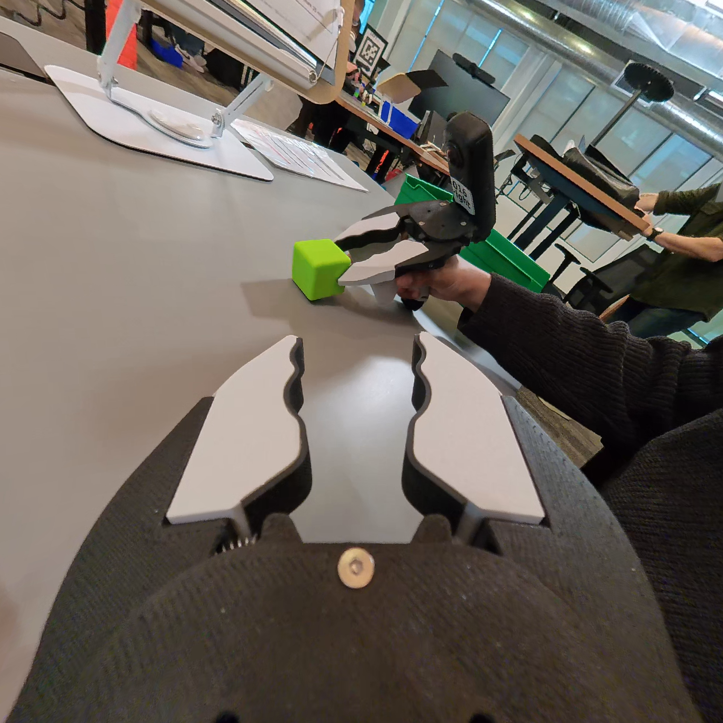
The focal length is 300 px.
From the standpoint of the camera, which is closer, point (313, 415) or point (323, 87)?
point (313, 415)

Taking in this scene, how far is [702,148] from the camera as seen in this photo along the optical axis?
14.395 ft

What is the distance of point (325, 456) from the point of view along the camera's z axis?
19.7 cm

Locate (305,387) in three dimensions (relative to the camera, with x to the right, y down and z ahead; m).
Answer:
(-0.042, 0.019, 0.228)

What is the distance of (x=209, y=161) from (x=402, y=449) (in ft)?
1.402

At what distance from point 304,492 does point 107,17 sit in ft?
11.050

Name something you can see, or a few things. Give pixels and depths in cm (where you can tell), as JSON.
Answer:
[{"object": "person", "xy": [684, 242], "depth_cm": 145.5}, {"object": "printed sheet", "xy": [297, 156]}]

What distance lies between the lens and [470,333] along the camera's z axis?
398 mm

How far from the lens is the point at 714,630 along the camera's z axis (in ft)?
0.572

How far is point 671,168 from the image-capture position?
4.749 metres

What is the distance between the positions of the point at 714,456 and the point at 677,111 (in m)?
6.510

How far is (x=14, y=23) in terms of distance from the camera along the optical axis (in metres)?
0.381

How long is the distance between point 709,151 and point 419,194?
21.914 ft

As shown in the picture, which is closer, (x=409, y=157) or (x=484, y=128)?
(x=484, y=128)

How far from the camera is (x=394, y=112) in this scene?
2519 millimetres

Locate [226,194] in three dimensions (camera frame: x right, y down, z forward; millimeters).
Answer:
(-163, -202, 366)

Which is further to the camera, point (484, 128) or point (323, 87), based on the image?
point (323, 87)

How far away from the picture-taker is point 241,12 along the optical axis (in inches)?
11.60
